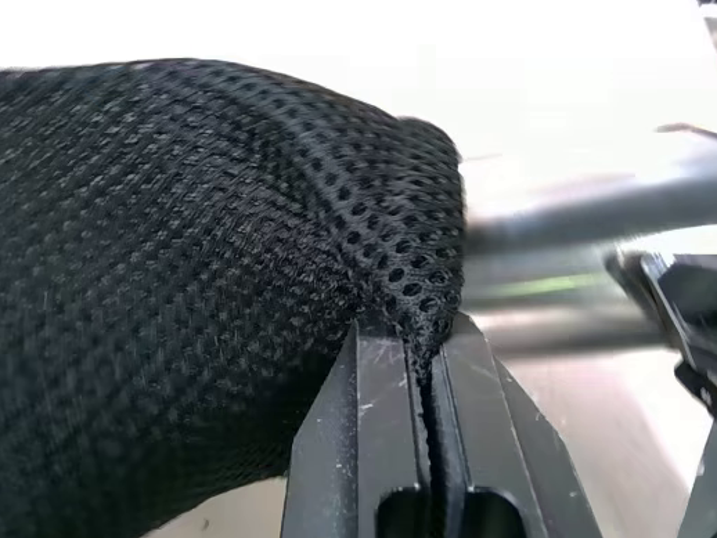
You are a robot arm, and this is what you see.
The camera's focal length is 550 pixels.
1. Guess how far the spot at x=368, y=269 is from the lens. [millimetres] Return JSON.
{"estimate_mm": 78}
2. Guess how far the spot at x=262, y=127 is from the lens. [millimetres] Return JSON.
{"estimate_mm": 91}
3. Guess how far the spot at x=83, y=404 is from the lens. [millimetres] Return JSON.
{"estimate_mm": 74}
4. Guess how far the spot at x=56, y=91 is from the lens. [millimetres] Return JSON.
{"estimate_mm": 91}
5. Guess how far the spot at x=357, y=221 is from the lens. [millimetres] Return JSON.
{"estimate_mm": 81}
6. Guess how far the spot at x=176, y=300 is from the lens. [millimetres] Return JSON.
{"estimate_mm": 82}
